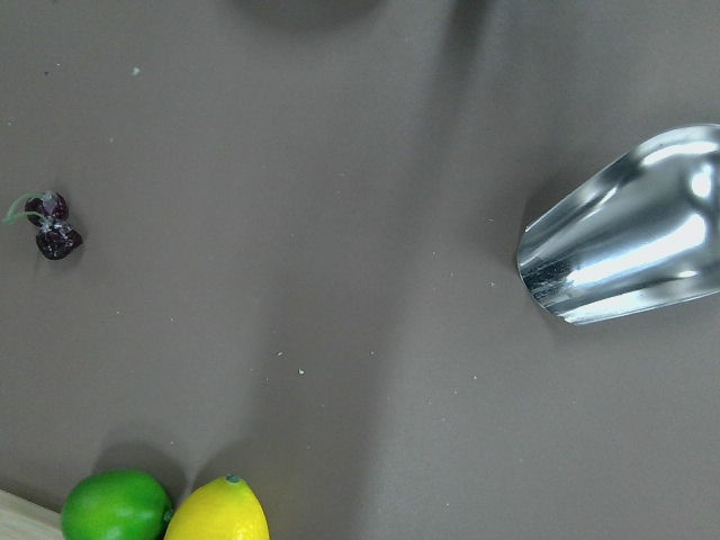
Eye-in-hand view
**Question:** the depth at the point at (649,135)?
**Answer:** Depth: 0.334 m.

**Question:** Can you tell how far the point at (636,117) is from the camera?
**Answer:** I'd estimate 0.336 m.

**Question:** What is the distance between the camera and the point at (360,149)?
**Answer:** It's 0.357 m away.

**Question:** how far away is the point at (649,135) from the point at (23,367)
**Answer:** Close to 0.469 m.

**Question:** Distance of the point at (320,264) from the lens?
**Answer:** Roughly 0.360 m from the viewpoint.

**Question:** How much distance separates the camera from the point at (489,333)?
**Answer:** I'd estimate 0.346 m.

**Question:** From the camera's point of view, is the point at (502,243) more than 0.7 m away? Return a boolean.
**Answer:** False

